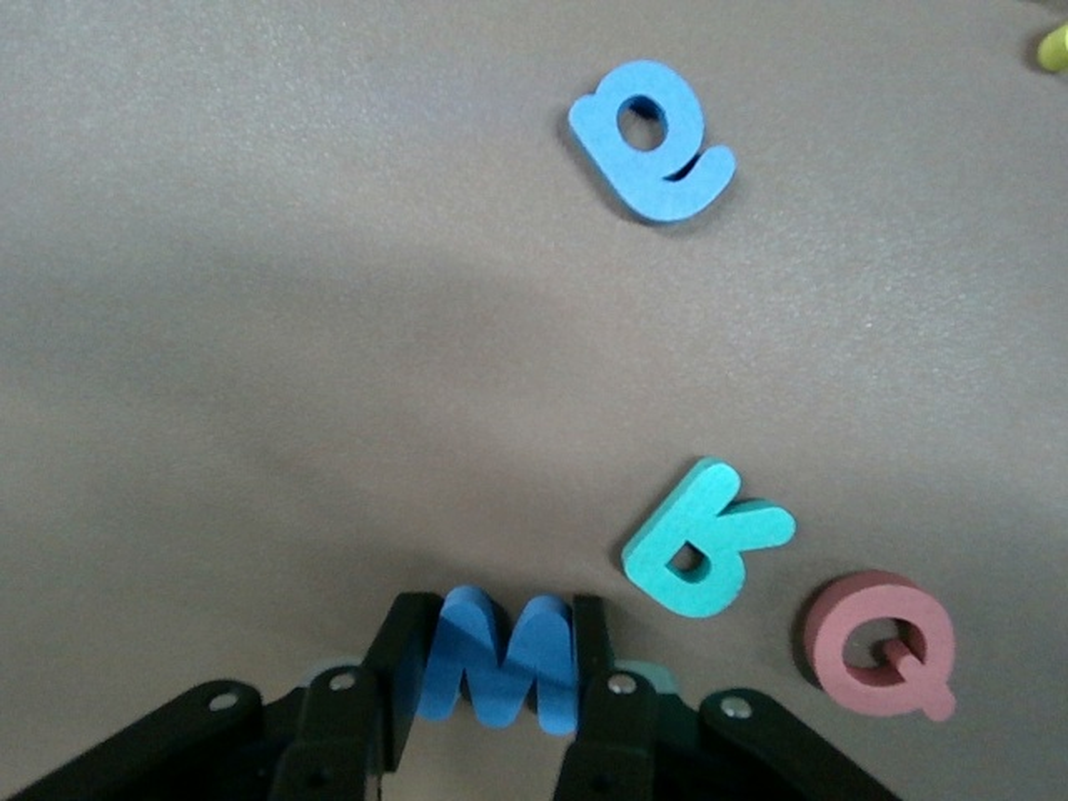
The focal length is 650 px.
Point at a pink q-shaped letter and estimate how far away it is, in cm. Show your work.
Pixel: (913, 683)
Endpoints: (806, 645), (953, 645)
Apparent size = 953 − 806 = 147 px
Physical size ≈ 3.3 cm
Distance from the camera = focal length × physical size ÷ apparent size = 650 × 3.3 ÷ 147 = 14.6 cm
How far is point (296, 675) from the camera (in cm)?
15.8
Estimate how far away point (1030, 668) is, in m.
0.153
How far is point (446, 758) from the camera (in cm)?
16.1
